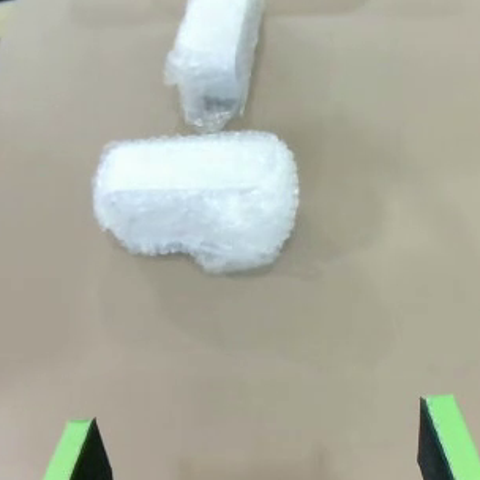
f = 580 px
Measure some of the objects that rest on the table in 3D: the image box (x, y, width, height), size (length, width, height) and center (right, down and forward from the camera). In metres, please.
1. bubble wrapped package: [93, 131, 205, 142]; [0.149, 0.086, 0.085]; [-0.031, -0.023, 0.444] m

